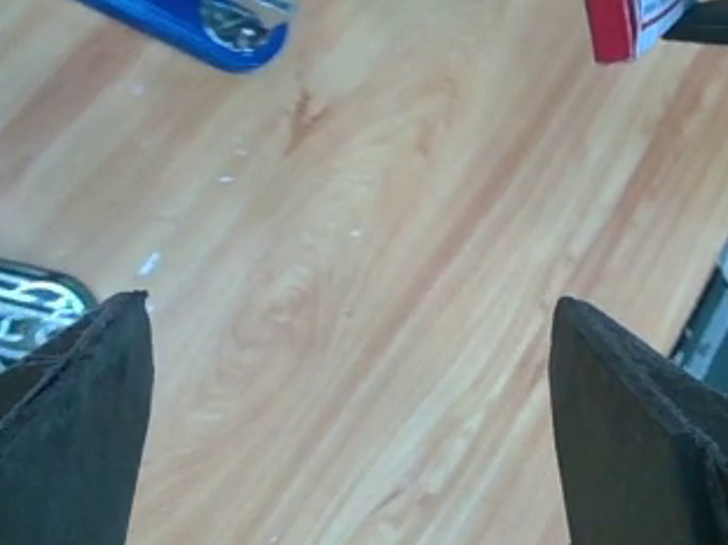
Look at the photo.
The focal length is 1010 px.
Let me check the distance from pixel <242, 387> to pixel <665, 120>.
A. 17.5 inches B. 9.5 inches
B
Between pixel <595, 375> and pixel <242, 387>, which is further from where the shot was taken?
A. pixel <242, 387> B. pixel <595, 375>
A
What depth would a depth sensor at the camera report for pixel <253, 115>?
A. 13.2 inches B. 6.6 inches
A
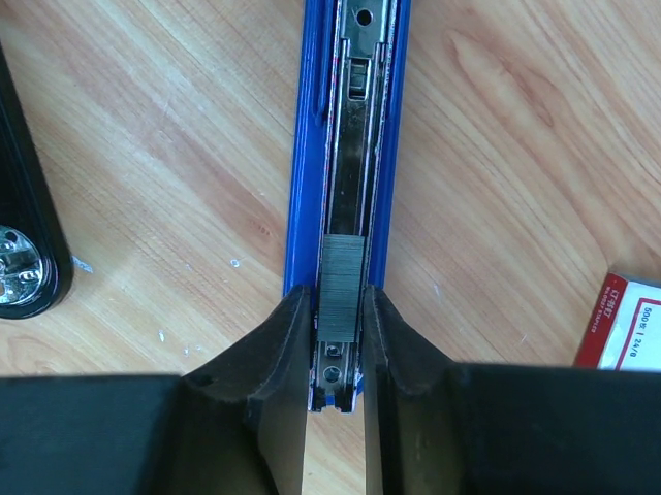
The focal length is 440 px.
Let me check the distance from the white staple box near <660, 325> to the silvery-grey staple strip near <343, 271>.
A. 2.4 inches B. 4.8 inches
B
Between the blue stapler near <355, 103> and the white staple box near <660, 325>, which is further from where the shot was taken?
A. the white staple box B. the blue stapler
A
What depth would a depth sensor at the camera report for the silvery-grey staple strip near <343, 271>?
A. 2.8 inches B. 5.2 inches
B
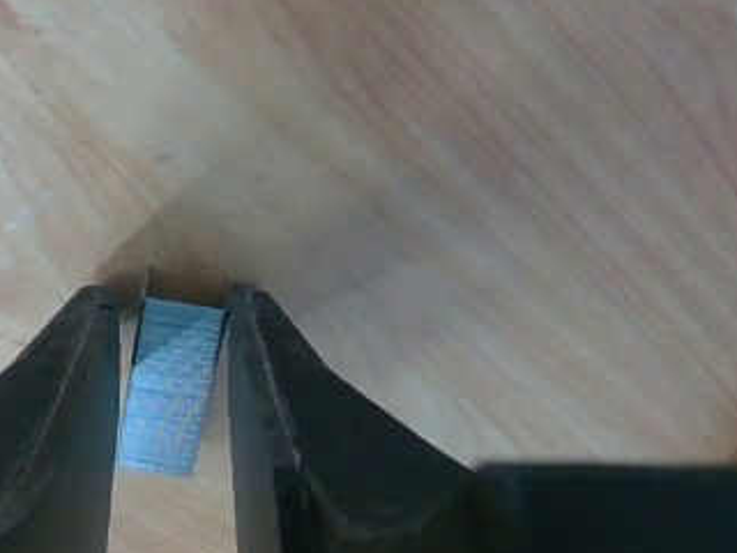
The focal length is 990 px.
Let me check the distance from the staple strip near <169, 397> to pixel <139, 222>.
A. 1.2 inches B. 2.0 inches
A
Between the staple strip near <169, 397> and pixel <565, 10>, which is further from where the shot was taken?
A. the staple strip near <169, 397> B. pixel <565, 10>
A
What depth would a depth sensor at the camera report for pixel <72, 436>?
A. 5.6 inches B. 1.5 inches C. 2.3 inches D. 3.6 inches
D
